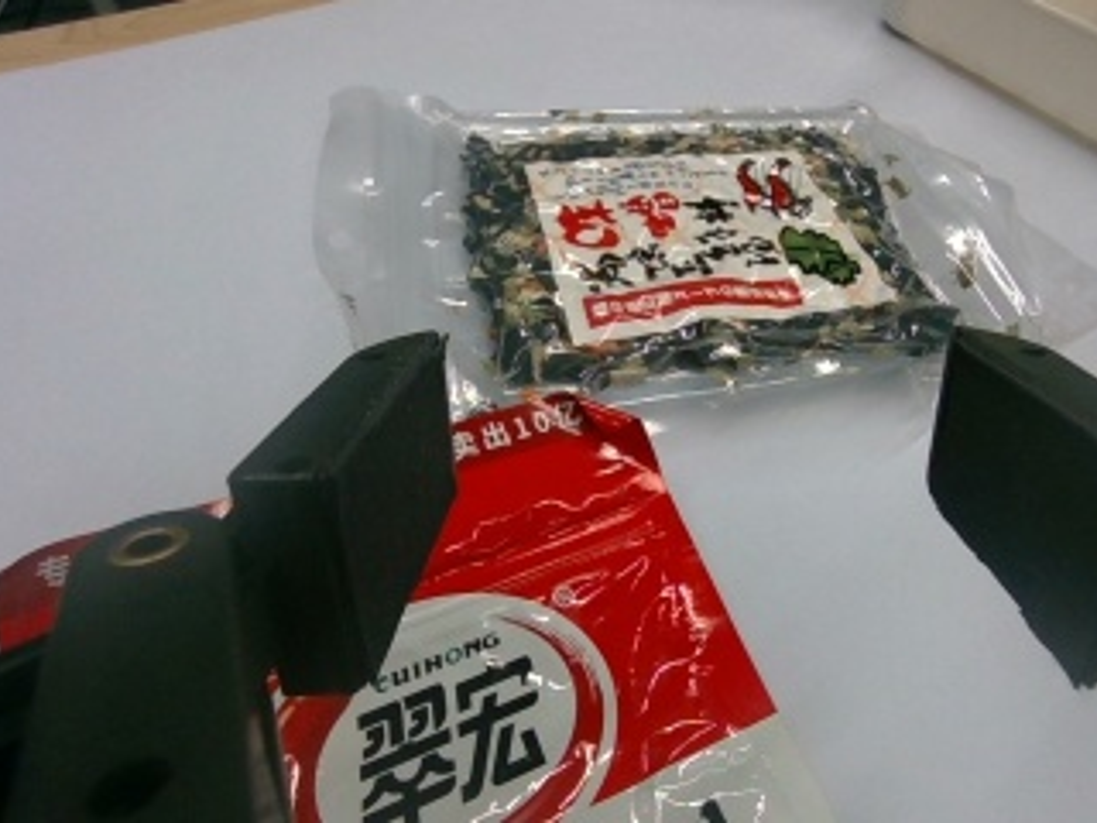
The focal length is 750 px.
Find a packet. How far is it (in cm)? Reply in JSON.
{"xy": [649, 255], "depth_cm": 26.9}
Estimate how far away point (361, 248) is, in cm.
25.5
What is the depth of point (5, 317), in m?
0.236
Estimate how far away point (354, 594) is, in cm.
7.5
